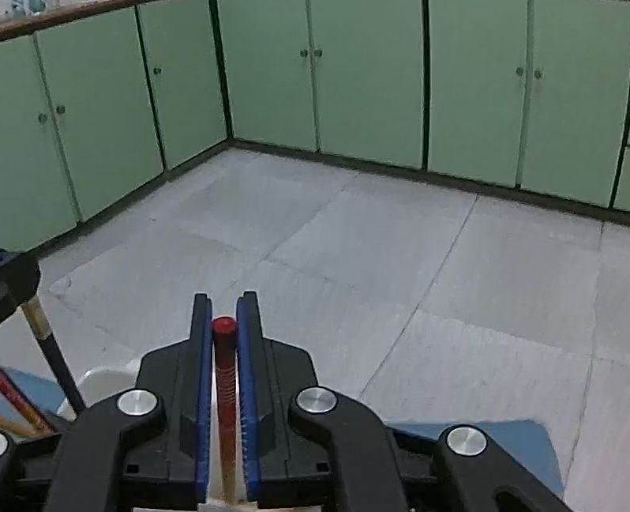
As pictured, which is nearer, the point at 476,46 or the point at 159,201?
the point at 476,46

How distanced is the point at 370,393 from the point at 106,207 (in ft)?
3.817

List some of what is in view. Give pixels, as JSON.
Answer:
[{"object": "red-topped wooden chopstick", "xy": [225, 380]}]

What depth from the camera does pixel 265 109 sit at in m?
1.995

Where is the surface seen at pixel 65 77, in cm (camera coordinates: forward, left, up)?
(131.9, 78.7, 55.8)

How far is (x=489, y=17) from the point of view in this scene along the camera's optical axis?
4.421ft

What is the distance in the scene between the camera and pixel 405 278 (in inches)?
52.93

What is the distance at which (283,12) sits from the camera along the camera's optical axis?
1698mm

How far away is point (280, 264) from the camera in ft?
4.661

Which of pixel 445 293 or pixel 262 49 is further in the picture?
pixel 262 49

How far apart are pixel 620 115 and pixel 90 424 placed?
5.444 feet

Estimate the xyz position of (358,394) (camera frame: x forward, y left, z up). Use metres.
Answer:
(1.015, -0.101, -0.298)

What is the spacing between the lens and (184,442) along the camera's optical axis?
0.246 feet

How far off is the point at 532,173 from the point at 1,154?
1737 mm

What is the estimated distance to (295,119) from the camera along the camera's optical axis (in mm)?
1954

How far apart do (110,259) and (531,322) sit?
49.40 inches

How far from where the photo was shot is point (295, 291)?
4.307ft

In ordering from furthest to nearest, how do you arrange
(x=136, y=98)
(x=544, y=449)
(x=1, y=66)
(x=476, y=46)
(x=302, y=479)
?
(x=136, y=98)
(x=476, y=46)
(x=1, y=66)
(x=544, y=449)
(x=302, y=479)
